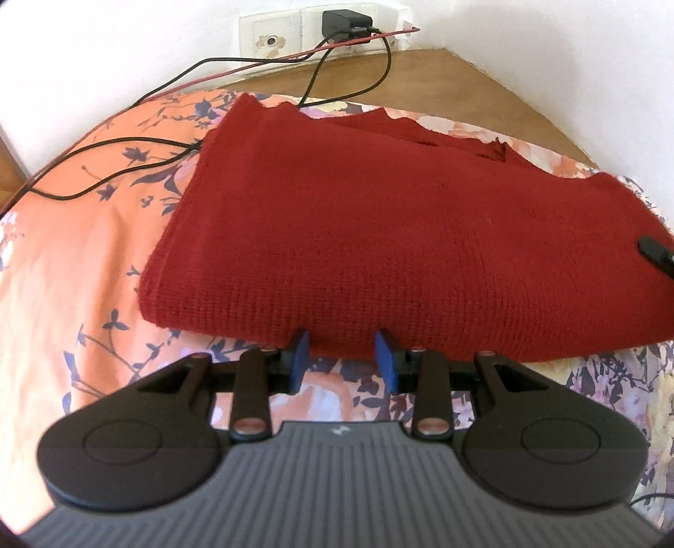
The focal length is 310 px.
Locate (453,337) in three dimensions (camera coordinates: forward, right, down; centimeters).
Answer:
(16.2, 6.1, 4.2)

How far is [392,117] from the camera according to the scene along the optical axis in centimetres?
32.0

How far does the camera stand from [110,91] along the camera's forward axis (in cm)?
25.8

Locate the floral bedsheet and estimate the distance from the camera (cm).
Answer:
[76, 261], 20.1 cm

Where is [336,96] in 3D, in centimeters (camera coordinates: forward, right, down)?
(35.8, -0.7, -20.8)

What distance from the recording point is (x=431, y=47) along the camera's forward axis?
1.653ft

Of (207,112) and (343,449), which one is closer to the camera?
(343,449)

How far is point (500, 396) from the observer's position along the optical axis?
0.066 m

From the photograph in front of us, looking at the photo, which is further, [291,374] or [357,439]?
[291,374]

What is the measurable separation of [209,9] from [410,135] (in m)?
0.290

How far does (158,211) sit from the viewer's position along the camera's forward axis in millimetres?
236

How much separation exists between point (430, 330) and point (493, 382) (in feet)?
0.286

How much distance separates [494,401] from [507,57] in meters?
0.603

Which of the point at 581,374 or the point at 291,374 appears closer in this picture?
the point at 291,374

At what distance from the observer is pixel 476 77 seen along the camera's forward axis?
0.462 meters

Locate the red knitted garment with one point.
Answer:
[379,235]

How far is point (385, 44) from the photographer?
0.438 m

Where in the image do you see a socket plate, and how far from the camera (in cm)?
(269, 31), 32.7 cm

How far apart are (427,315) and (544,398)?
0.334 feet

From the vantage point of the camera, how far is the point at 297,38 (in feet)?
1.169
